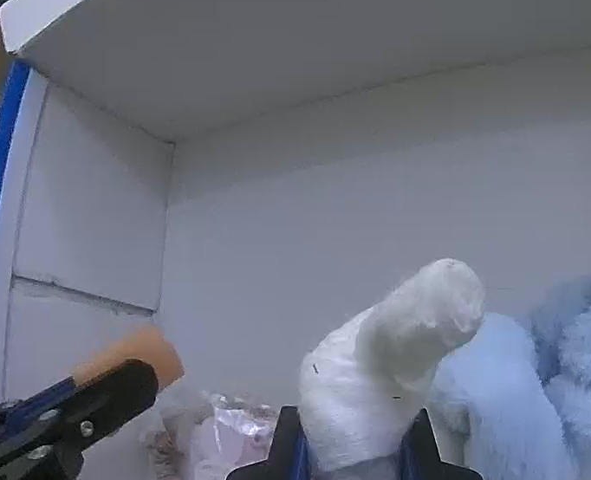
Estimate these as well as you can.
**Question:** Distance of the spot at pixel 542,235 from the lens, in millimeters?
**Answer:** about 195 mm

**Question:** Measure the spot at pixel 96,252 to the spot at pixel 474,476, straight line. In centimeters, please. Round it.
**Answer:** about 23 cm

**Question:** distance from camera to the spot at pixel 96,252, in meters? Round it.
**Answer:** about 0.27 m

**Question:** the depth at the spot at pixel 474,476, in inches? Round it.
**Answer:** about 3 in

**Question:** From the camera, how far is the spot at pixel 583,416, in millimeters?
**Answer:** about 127 mm

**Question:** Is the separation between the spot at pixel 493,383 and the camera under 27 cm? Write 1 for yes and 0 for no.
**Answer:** 1

